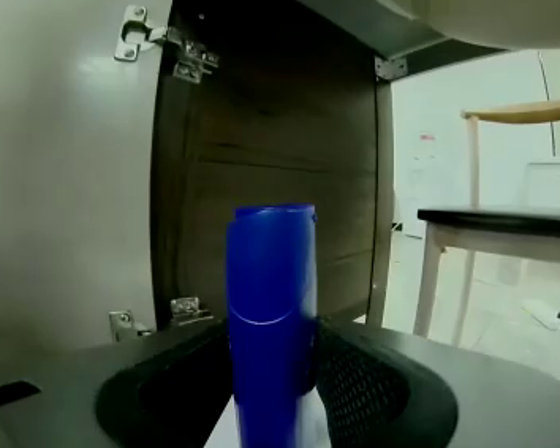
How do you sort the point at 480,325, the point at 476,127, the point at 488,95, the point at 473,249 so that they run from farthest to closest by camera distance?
the point at 488,95
the point at 480,325
the point at 476,127
the point at 473,249

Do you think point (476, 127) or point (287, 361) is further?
point (476, 127)

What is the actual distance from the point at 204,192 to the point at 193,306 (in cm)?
12.7

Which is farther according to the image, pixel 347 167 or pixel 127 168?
pixel 347 167

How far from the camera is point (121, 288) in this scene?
187mm

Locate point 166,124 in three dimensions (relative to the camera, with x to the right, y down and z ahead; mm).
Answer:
(-114, -99, 213)

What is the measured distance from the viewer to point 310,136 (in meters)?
0.326

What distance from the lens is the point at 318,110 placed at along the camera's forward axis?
32.9cm

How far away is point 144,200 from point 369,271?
407 mm

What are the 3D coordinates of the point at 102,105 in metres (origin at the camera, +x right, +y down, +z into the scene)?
(-0.149, -0.096, 0.156)

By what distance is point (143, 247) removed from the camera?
0.194 metres

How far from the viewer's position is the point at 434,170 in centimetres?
215.1

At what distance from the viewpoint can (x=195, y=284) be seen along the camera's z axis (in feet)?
0.833

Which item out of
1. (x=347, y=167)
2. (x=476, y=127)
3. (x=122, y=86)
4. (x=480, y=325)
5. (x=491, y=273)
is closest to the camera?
(x=122, y=86)

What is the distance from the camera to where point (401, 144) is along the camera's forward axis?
2.681 meters

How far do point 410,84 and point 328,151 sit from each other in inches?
120.80

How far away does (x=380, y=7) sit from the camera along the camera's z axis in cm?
27.6

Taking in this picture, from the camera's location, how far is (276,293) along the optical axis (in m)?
0.082

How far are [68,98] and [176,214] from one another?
14.5cm

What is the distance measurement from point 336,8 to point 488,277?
1.492 metres

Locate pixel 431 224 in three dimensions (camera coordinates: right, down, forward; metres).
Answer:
(0.235, 0.003, 0.335)

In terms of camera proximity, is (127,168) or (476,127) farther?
(476,127)

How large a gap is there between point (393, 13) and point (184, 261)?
1.594 feet
